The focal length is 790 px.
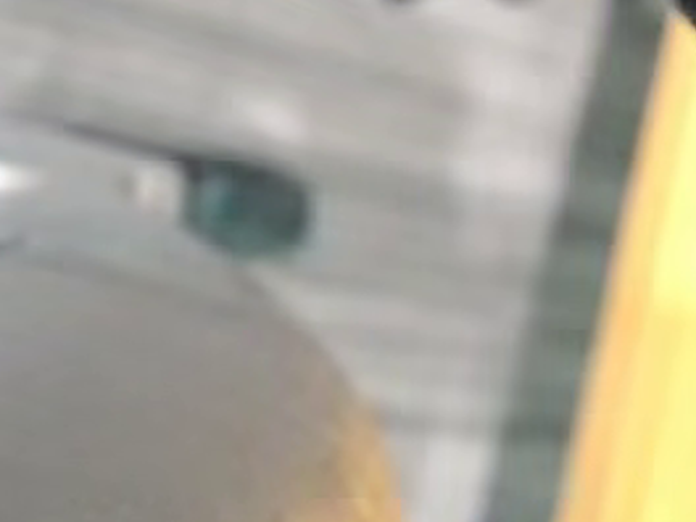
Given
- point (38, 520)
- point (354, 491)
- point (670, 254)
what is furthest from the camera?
point (670, 254)

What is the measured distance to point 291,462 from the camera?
0.147 m

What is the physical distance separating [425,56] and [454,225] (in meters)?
0.138

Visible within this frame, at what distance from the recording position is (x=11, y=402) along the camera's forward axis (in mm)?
131

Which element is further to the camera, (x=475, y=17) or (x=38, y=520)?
(x=475, y=17)

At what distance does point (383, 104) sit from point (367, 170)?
0.052 meters

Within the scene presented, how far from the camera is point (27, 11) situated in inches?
20.58

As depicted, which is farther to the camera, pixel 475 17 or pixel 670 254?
pixel 475 17

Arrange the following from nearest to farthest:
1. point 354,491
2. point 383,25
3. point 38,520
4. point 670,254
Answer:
point 38,520 → point 354,491 → point 670,254 → point 383,25

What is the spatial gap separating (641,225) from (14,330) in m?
0.432

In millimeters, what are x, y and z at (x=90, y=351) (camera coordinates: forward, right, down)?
(149, -44, 15)

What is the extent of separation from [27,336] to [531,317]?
0.580 meters

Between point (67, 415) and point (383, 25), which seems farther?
point (383, 25)

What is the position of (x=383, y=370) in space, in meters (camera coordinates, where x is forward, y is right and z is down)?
(0.645, 0.030, 0.083)

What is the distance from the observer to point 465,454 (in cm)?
68.3

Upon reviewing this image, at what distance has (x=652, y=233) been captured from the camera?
48.9 cm

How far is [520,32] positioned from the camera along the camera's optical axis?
636 mm

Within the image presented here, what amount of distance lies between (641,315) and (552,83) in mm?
250

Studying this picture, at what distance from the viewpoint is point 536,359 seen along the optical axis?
69.3 centimetres

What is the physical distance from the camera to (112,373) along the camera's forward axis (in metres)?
0.147

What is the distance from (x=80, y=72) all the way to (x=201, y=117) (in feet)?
0.272

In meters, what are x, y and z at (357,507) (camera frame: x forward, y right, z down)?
(0.153, 0.002, 0.043)

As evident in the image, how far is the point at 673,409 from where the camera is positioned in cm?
48.5
